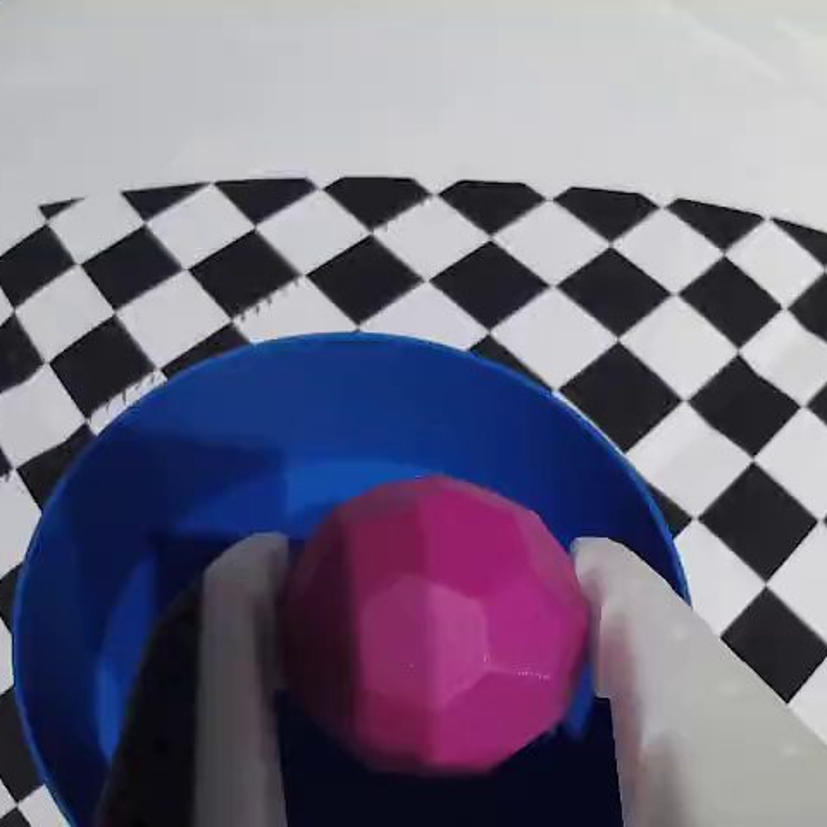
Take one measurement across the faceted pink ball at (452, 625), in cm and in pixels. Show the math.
True size ~ 3.6 cm
Endpoints: (283, 625), (586, 625)
Size in pixels = 586 - 283 = 303 px
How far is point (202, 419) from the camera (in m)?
0.157
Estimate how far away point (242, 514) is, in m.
0.177
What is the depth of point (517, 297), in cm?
21.2
